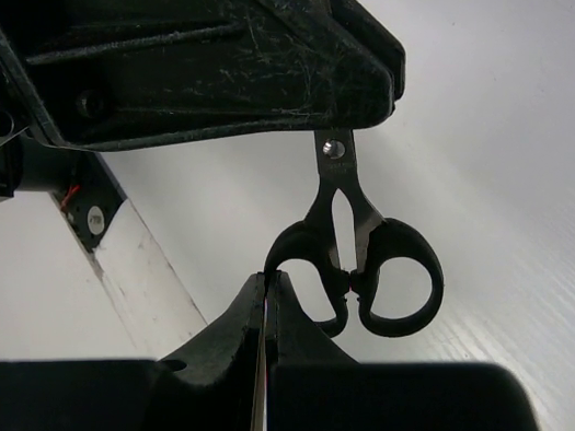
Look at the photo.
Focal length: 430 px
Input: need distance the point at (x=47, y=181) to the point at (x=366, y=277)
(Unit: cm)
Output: 41.2
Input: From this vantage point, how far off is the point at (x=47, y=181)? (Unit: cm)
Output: 44.5
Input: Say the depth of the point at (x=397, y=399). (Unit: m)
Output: 0.031
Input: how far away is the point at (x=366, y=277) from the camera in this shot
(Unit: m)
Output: 0.142
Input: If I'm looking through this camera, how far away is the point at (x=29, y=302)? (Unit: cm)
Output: 57.5
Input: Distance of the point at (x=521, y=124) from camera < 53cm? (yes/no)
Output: Yes.
